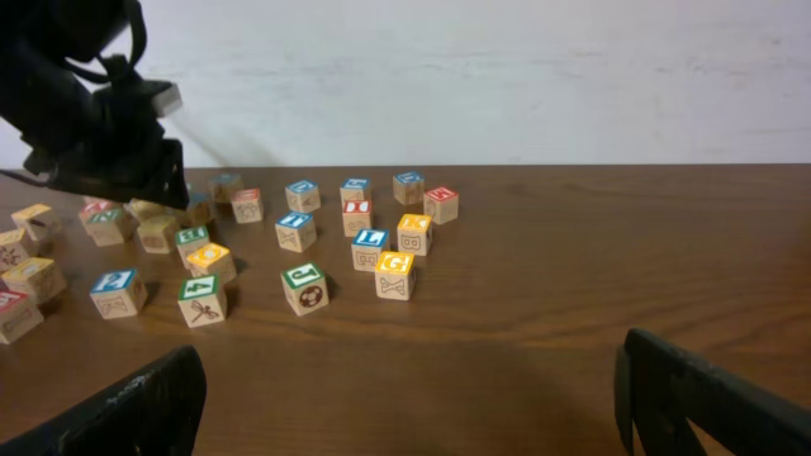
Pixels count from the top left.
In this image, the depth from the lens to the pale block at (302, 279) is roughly 345 mm.
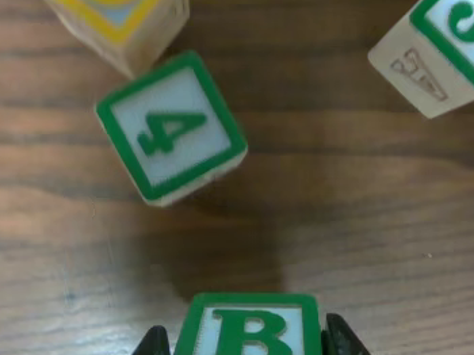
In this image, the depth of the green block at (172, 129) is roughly 112 mm.
